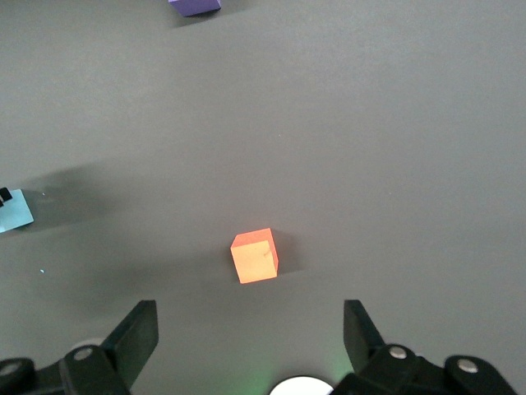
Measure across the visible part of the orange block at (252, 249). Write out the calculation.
True size ≈ 8.1 cm
Opposite edges: (249, 232), (259, 280)
Size in the image = √((259 − 249)² + (280 − 232)²) = 49 px
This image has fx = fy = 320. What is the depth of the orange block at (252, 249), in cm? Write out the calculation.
Depth = focal length × true size / size in the image = 320 × 8.1 / 49 = 52.9 cm
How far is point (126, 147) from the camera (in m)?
0.531
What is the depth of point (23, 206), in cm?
56.1
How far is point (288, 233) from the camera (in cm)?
54.4
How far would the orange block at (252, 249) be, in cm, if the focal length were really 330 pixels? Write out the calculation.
Depth = focal length × true size / size in the image = 330 × 8.1 / 49 = 54.6 cm
